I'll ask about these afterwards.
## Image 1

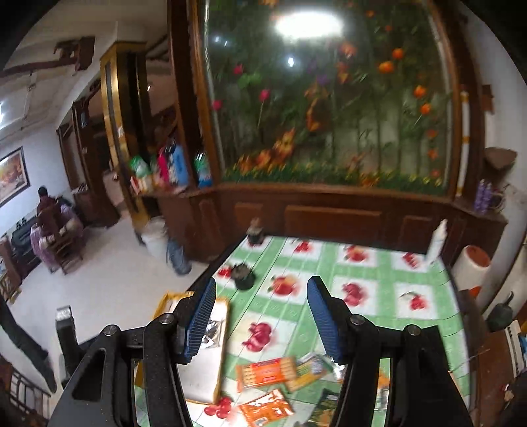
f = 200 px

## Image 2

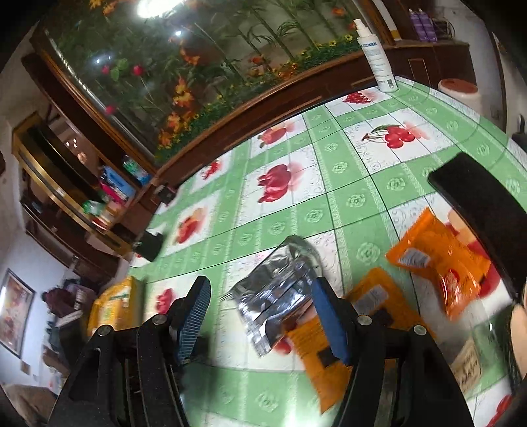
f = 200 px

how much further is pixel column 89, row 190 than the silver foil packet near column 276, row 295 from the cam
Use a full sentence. Pixel column 89, row 190 sits deeper in the scene than the silver foil packet near column 276, row 295, by 1.42 meters.
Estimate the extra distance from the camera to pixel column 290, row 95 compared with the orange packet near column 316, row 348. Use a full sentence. Measured from the camera, pixel column 290, row 95 sits behind the orange packet near column 316, row 348 by 0.81 meters.
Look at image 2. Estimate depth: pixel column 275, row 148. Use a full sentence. The estimated depth of pixel column 275, row 148 from the camera is 0.39 meters.
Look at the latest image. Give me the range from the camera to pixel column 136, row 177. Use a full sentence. Measured from the camera, pixel column 136, row 177 is 1.36 meters away.
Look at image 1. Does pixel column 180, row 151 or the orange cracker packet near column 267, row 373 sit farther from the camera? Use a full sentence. Measured from the camera, the farther of pixel column 180, row 151 and the orange cracker packet near column 267, row 373 is pixel column 180, row 151.
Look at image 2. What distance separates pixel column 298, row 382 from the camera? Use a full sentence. Looking through the camera, pixel column 298, row 382 is about 0.13 meters away.
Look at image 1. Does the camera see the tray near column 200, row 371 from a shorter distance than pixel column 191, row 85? Yes.
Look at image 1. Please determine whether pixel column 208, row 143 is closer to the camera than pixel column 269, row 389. No.
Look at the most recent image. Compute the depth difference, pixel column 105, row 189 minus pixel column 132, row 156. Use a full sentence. The distance from the camera to pixel column 105, row 189 minus the distance to pixel column 132, row 156 comes out to 0.38 meters.
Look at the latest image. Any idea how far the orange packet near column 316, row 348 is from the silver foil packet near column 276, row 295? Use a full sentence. The silver foil packet near column 276, row 295 lies at a distance from the orange packet near column 316, row 348 of about 0.05 meters.
